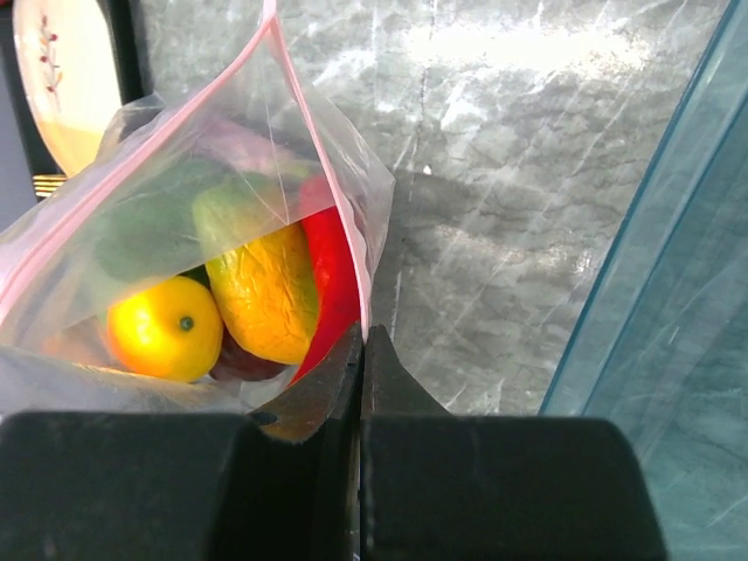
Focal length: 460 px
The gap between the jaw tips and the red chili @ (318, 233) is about 0.091 metres.
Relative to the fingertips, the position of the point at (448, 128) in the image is higher.
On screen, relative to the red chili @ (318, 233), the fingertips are lower.
